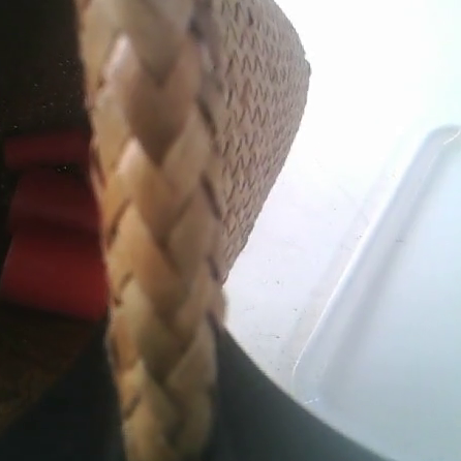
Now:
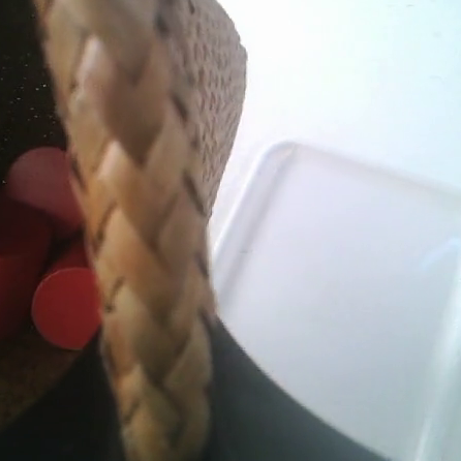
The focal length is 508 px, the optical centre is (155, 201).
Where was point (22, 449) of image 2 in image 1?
on the gripper
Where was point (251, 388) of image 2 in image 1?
on the gripper
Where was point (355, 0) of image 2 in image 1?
out of view
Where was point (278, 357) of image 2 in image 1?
[439, 360]
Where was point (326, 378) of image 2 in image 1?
out of view
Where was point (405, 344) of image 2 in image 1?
out of view
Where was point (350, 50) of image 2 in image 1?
out of view
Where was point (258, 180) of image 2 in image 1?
[417, 166]
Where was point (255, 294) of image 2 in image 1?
[412, 288]
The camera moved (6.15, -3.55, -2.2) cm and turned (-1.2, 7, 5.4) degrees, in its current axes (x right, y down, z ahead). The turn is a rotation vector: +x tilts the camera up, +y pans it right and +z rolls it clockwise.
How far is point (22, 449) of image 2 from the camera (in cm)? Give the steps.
Same point in image 1: it moves with the camera, so can't triangulate
Depth by eye ≈ 6.2 cm
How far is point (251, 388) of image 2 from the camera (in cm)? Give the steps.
Same point in image 1: it moves with the camera, so can't triangulate
Depth by eye ≈ 7.7 cm
